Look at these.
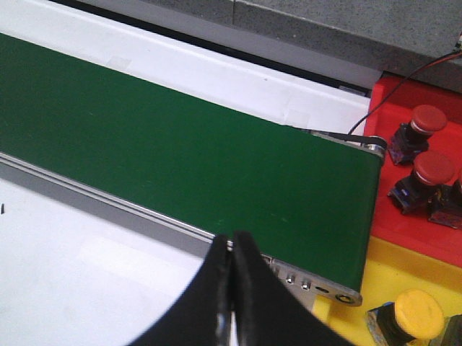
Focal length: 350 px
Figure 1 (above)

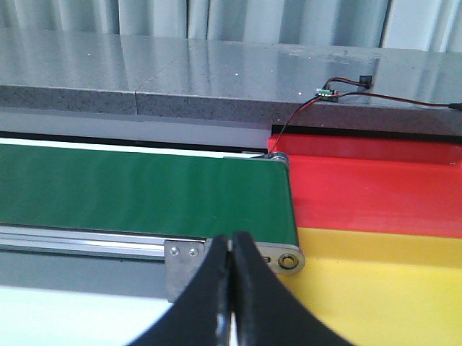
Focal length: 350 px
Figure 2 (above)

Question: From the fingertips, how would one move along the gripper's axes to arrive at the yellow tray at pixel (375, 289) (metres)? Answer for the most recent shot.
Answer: right: 0.134m, down: 0.157m and forward: 0.177m

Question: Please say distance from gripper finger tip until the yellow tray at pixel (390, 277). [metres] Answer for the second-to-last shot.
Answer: 0.312m

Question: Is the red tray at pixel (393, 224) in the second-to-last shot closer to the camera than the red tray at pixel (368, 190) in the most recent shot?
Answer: yes

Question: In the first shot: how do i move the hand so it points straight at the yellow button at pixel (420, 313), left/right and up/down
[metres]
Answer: right: 0.145m and down: 0.135m

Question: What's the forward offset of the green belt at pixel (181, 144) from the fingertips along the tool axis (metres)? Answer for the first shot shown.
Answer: 0.253m

